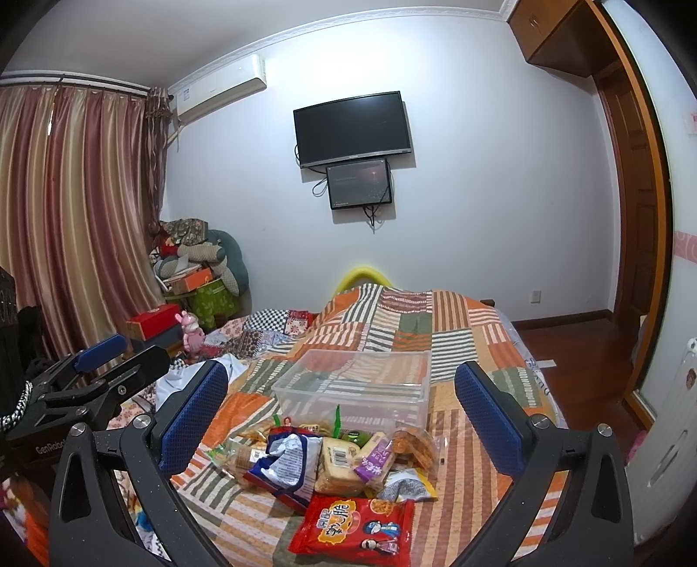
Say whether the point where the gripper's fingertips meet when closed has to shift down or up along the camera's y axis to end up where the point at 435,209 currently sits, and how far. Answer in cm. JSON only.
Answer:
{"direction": "up", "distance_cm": 54.6}

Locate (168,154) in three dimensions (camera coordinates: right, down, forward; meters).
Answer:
(-1.582, -1.247, 1.877)

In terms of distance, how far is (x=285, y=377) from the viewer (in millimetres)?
459

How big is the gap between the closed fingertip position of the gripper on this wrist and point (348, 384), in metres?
0.43

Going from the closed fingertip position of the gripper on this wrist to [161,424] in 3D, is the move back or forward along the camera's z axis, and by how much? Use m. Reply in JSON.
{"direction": "back", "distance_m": 0.065}

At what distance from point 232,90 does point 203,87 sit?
326 millimetres

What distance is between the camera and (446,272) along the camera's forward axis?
5.555 ft

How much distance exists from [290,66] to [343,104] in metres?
0.61

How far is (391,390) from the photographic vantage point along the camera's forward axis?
0.49 m

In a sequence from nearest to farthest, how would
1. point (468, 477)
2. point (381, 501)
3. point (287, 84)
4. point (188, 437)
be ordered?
point (188, 437) → point (381, 501) → point (468, 477) → point (287, 84)

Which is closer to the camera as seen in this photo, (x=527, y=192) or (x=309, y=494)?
(x=309, y=494)

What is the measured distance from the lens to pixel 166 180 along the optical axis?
195.1 centimetres

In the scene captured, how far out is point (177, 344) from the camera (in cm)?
116.0

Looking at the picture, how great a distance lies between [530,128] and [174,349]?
254.0cm

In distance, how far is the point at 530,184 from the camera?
1.37 metres

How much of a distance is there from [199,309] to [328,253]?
3.156ft

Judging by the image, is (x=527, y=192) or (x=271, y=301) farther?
(x=271, y=301)

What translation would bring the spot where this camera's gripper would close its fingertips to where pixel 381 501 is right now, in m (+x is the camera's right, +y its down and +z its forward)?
(0.043, 0.190, 0.092)

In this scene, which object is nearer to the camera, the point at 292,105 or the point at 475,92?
the point at 475,92

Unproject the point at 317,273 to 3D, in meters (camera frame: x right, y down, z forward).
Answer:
(-0.162, -0.114, 1.890)

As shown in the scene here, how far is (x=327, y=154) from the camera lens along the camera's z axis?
1.57 metres

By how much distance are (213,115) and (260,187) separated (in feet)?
2.77

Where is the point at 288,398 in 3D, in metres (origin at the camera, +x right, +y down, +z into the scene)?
(-0.087, 0.180, 0.417)

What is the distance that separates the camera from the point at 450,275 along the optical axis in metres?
1.69

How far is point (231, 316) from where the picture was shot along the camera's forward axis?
202.6 cm

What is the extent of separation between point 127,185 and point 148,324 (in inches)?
51.09

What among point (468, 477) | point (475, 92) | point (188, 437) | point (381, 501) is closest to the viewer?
point (188, 437)
